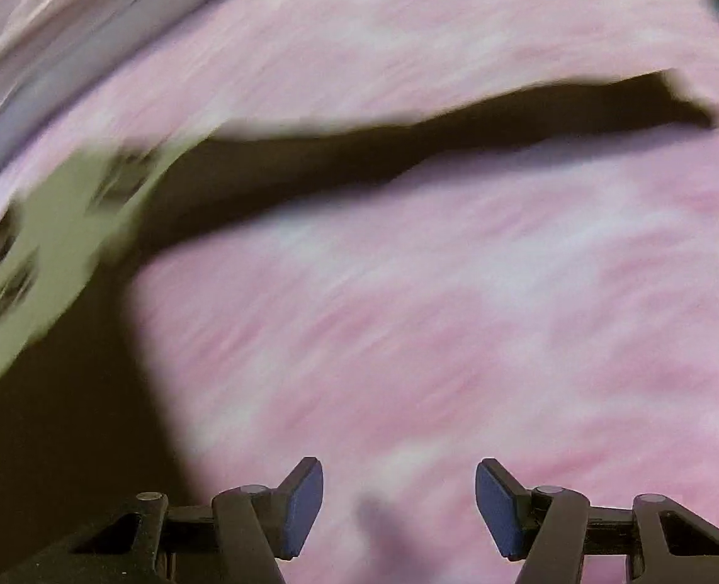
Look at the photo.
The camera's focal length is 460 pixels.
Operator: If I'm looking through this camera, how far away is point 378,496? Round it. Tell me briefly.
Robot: The estimated depth of point 378,496 from the camera is 19 centimetres.
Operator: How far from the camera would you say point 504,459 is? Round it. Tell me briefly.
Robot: The camera is separated from point 504,459 by 18 centimetres.
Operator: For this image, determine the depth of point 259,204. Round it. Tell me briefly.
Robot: Point 259,204 sits 30 centimetres from the camera.
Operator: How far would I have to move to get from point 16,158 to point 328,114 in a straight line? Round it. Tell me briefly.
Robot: Between point 16,158 and point 328,114, the distance is 47 centimetres.
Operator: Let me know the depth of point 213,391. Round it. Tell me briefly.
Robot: Seen from the camera, point 213,391 lies at a depth of 24 centimetres.
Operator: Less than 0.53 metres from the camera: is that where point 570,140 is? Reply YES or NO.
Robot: YES
